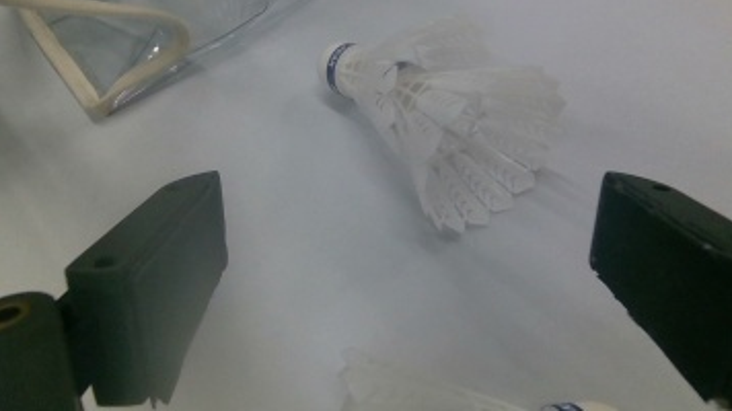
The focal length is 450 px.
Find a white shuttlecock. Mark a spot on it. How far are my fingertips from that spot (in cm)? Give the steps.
Where the fingertips would meet: pixel (402, 197), depth ≈ 11.2 cm
White shuttlecock: pixel (459, 111), depth ≈ 15.4 cm
Forward = object depth - fingertip depth = 15.4 - 11.2 = 4.2 cm
Right of the fingertips ≈ 2.3 cm
Down from the fingertips ≈ -2.7 cm
Distance = sqrt(forward^2 + right^2 + down^2) = sqrt(4.2^2 + 2.3^2 + (-2.7)^2) = 5.5 cm
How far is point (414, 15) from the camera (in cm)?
25.4
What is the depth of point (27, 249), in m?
0.20
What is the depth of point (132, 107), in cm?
24.8
